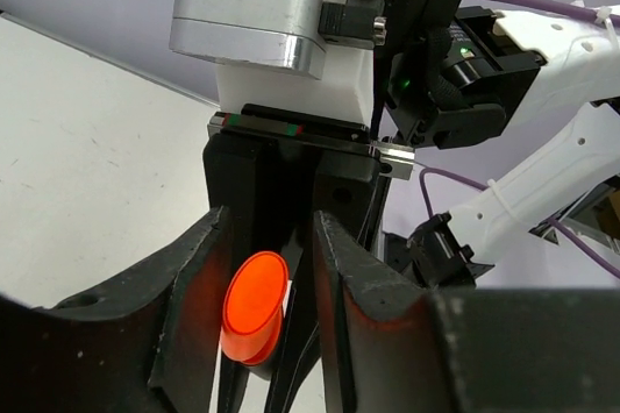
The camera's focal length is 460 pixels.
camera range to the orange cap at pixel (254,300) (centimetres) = 13
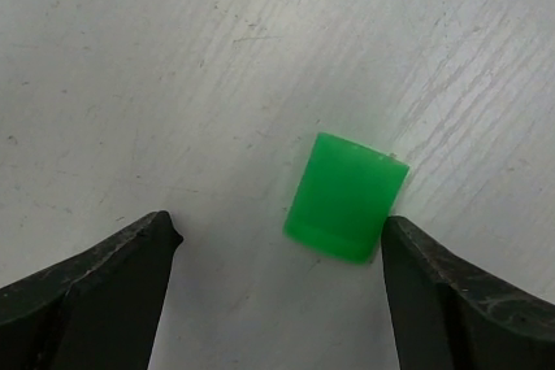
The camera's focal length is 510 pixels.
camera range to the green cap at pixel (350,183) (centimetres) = 15
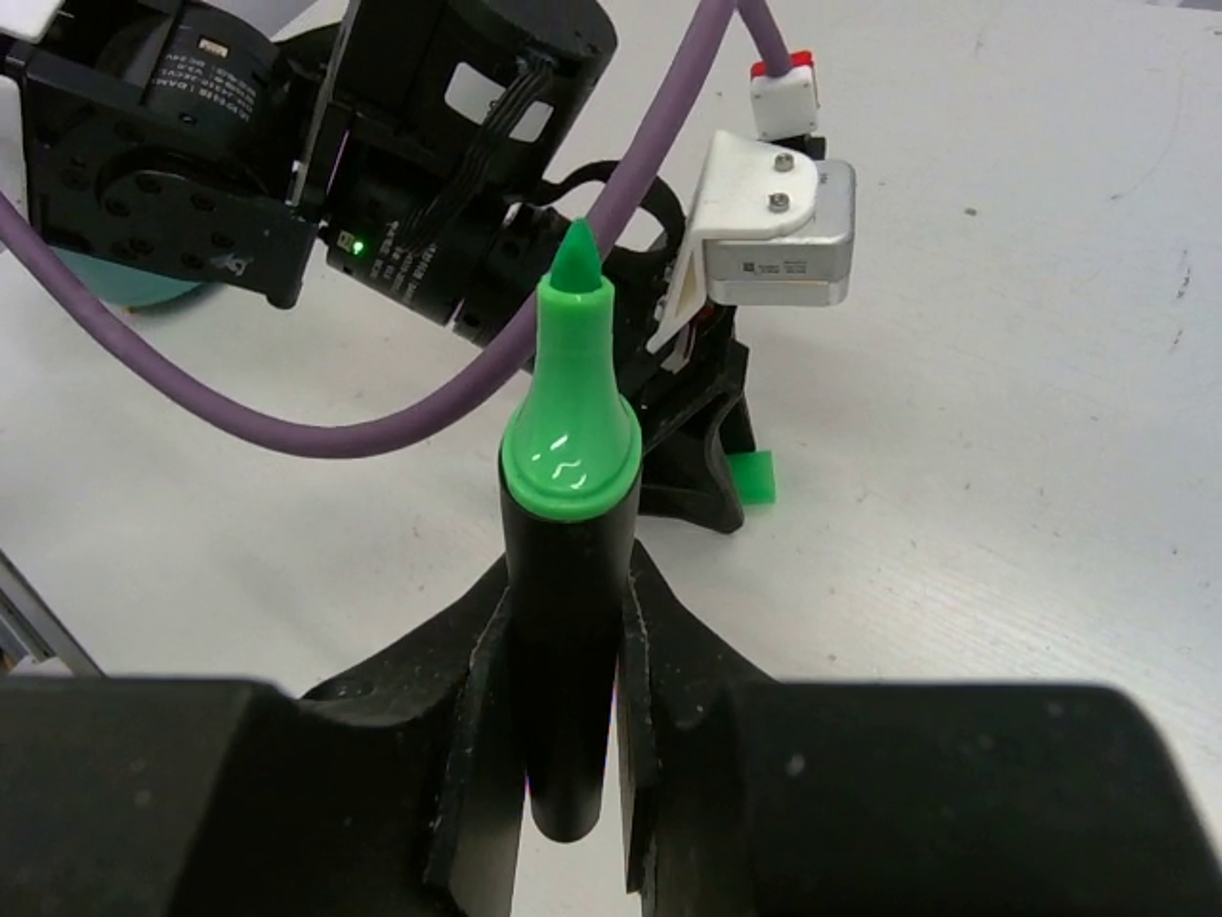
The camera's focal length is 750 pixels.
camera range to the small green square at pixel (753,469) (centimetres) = 36
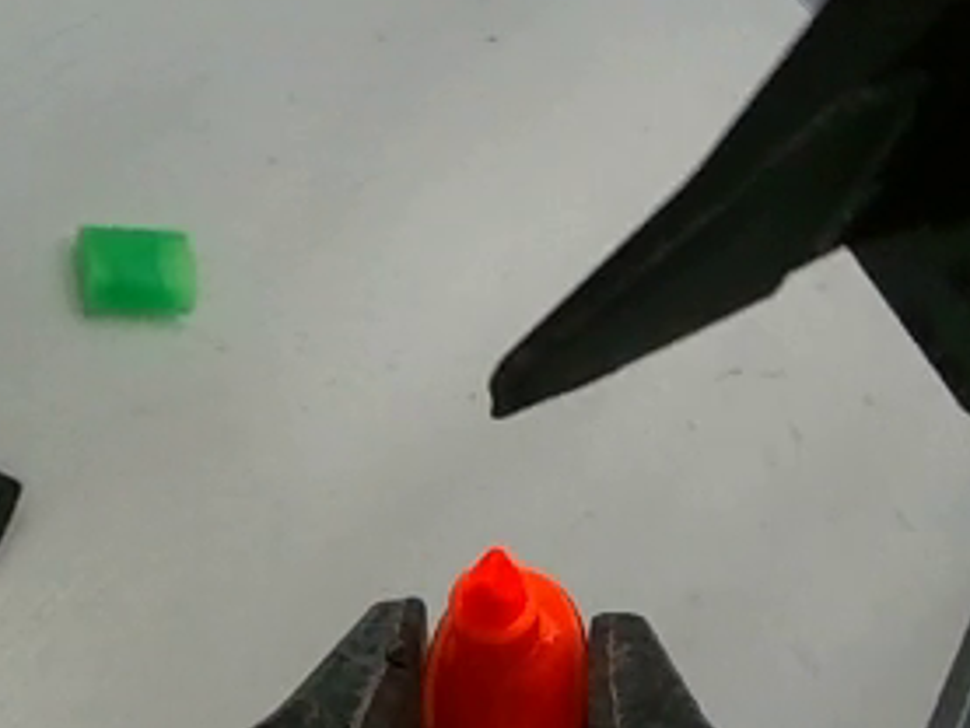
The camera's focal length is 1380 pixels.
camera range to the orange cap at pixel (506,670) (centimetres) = 13
